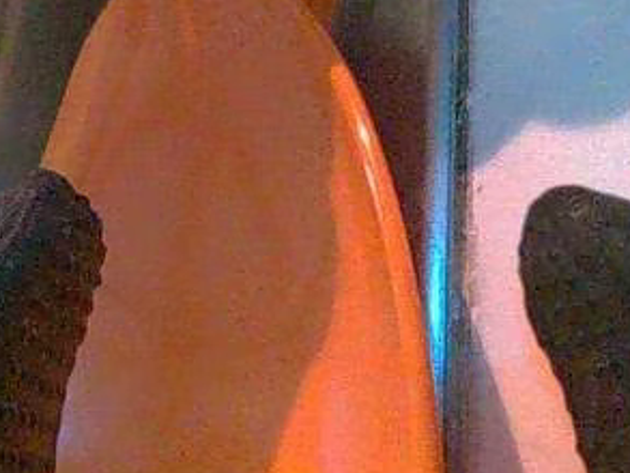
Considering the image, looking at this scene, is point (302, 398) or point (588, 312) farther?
point (302, 398)

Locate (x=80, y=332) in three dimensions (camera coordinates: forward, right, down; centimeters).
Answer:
(9.6, -2.6, 1.1)

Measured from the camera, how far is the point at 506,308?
0.406 feet

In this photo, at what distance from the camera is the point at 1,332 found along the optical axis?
7.0 centimetres

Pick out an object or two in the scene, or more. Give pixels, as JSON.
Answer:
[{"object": "plate", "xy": [228, 345]}]

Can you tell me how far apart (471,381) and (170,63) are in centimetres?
11.3

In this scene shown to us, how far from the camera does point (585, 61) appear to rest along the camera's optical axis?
130 millimetres

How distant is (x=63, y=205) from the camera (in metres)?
0.095

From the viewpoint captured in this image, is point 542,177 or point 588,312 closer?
point 588,312

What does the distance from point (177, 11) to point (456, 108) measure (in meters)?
0.079

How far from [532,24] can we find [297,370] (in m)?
0.068

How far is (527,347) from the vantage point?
0.391 ft

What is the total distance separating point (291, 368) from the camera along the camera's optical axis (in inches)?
5.82

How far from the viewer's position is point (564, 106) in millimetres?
130

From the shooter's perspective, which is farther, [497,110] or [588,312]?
[497,110]

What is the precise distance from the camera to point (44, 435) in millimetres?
80

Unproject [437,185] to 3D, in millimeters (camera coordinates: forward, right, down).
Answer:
(139, 19, -8)
